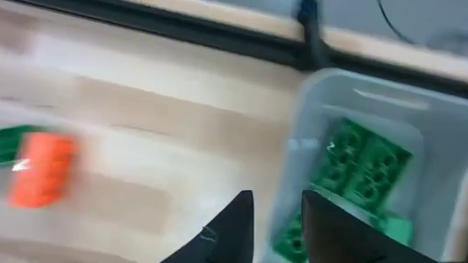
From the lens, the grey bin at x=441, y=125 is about 24 centimetres away.
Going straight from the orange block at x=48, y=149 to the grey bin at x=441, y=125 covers 33 centimetres.
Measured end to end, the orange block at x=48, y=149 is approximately 7 centimetres.
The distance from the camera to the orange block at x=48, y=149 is 25 centimetres.
